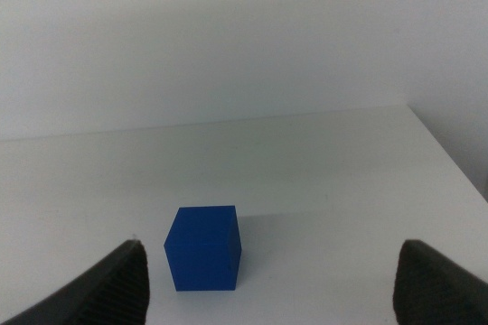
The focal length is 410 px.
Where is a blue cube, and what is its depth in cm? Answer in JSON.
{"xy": [202, 247], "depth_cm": 30.8}
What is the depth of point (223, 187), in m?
0.48
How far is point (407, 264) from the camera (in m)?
0.11
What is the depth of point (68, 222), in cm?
44.5
